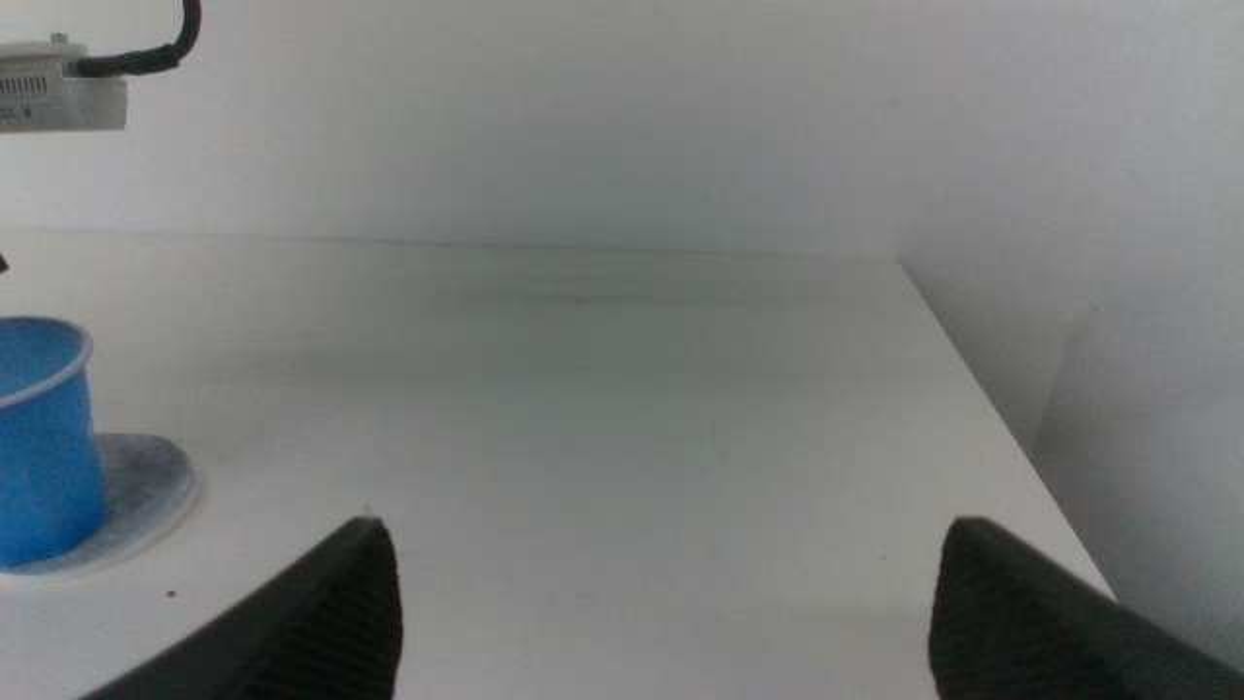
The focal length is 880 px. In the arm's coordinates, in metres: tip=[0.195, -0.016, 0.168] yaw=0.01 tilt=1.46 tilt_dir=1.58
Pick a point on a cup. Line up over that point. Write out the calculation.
Cup: pixel (39, 438)
Where the gripper would land: below the image
Offset right in the image ~ -0.217 m
Offset up in the image ~ 0.182 m
Image right, in the arm's axes = (cos(yaw), sin(yaw)) = (cos(0.01), sin(0.01)) = (1.000, 0.010)
Image up, in the arm's axes = (-sin(yaw), cos(yaw)) = (-0.010, 1.000)
Move = offset right * image right + offset up * image up = -0.217 * (1.000, 0.010) + 0.182 * (-0.010, 1.000) = (-0.219, 0.180) m
New position = tip + move = (0.195, -0.016) + (-0.219, 0.180) = (-0.024, 0.164) m
Length of the move = sqrt((-0.219)**2 + 0.180**2) = 0.283 m
Already lined up (within 0.02 m)? 0.283 >= 0.02, so no
